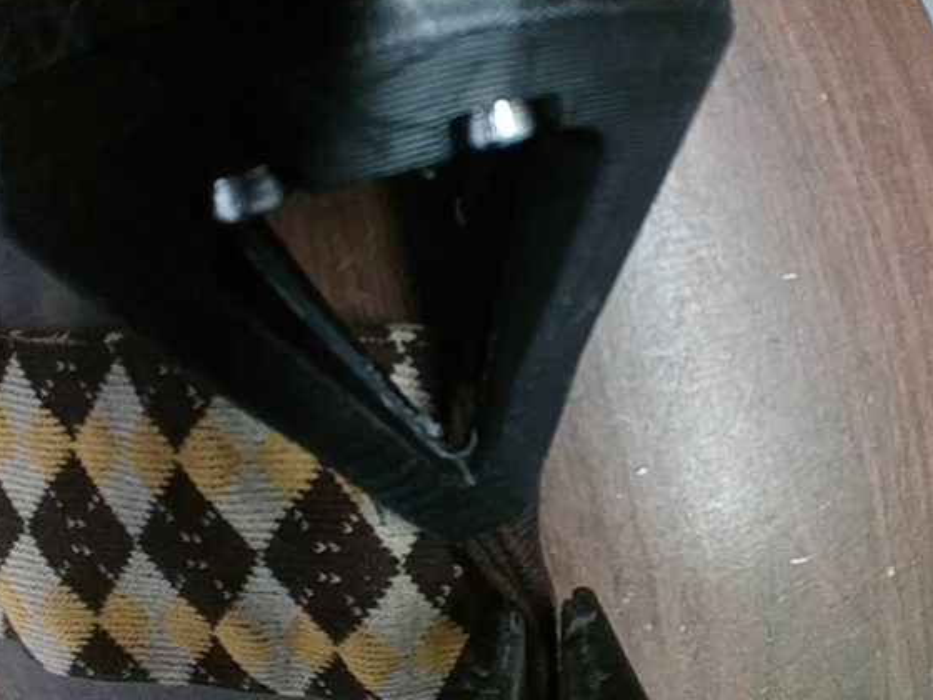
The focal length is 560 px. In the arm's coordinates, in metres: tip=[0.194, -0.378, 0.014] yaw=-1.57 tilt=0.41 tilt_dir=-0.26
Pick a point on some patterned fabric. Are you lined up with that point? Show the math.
Patterned fabric: pixel (174, 545)
Where the gripper would land: (543, 608)
Error right in the picture ~ -0.072 m
Error up in the picture ~ 0.008 m
Picture right, in the arm's axes = (cos(yaw), sin(yaw)) = (cos(-1.57), sin(-1.57)) = (0.001, -1.000)
Picture up, in the arm's axes = (-sin(yaw), cos(yaw)) = (1.000, 0.001)
Move = error right * picture right + error up * picture up = -0.072 * (0.001, -1.000) + 0.008 * (1.000, 0.001) = (0.008, 0.072) m
Target = tip + move = (0.194, -0.378) + (0.008, 0.072) = (0.202, -0.306) m
Length of the move = sqrt(0.008**2 + 0.072**2) = 0.072 m
Lined up (within 0.02 m)? 0.072 >= 0.02, so no
